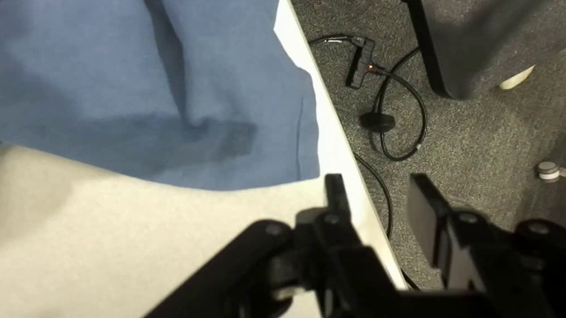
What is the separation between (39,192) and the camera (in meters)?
0.25

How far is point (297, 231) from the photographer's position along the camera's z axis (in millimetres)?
128

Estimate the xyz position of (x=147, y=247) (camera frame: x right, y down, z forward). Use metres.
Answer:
(-0.091, 0.060, 0.280)

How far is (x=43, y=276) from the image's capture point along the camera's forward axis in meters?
0.27

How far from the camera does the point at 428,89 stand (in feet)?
4.08

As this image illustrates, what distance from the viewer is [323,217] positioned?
0.416 feet

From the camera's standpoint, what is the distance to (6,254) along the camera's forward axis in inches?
10.14

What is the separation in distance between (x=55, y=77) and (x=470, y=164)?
1366 mm

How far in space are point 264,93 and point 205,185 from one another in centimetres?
7.4

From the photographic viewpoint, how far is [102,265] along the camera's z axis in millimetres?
275

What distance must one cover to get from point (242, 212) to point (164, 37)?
0.420 ft

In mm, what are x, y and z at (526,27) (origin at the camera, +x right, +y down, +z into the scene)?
(160, -87, 259)

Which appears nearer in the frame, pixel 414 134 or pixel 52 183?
pixel 52 183

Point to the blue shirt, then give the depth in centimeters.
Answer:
(110,69), 24.5 centimeters

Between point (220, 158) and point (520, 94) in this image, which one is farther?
point (520, 94)

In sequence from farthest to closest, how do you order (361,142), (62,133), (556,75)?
(556,75) > (361,142) > (62,133)

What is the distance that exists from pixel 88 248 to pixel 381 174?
42.56 inches

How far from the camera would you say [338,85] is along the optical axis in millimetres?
1163
